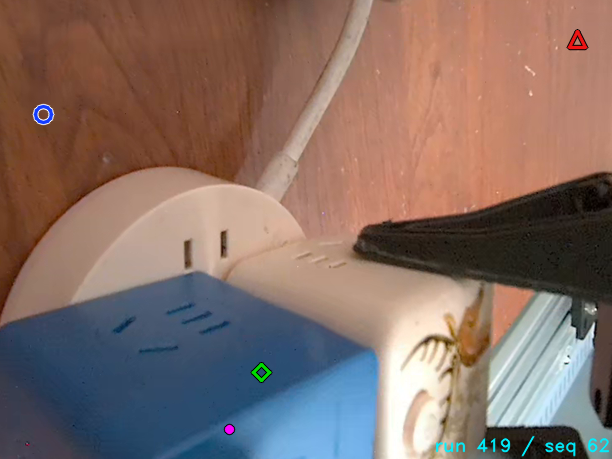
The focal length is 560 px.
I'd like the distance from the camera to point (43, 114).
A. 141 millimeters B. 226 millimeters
A. 141 millimeters
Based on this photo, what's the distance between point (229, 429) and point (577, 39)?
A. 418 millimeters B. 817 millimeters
A. 418 millimeters
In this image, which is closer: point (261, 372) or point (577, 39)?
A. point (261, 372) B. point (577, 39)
A. point (261, 372)
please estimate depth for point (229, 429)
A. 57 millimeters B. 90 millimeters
B. 90 millimeters
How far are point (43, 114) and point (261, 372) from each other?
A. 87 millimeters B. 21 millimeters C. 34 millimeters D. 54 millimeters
A. 87 millimeters
